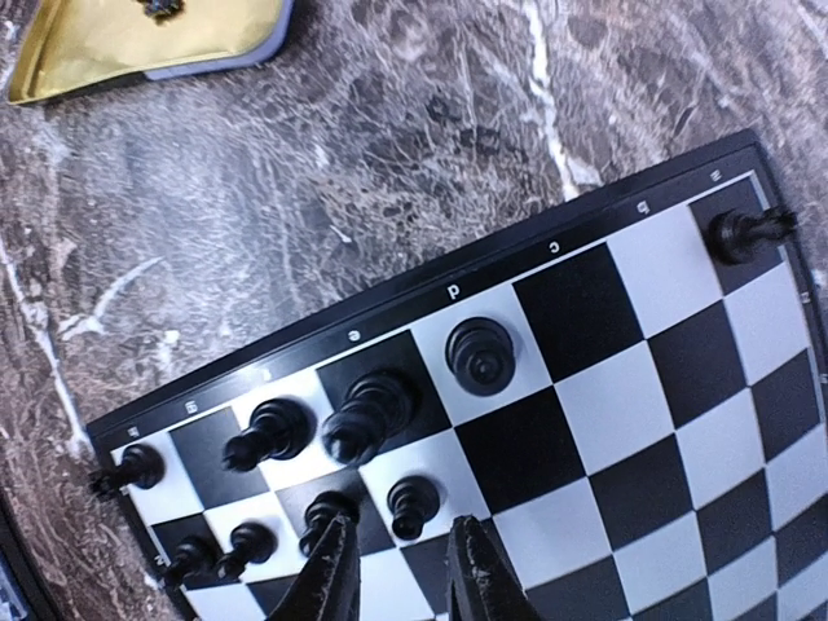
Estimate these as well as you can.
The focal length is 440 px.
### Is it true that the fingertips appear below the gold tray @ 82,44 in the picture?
Yes.

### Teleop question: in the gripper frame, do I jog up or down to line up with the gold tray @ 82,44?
Move the gripper up.

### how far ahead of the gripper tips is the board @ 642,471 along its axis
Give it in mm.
Looks like 23 mm.

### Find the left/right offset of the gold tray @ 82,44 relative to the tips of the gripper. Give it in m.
Roughly 0.171 m left.

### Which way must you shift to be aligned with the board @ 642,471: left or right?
Easy: right.

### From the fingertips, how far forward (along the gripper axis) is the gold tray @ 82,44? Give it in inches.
It's 5.7 in.

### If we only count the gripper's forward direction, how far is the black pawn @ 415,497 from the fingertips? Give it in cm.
Roughly 2.3 cm ahead of the tips.

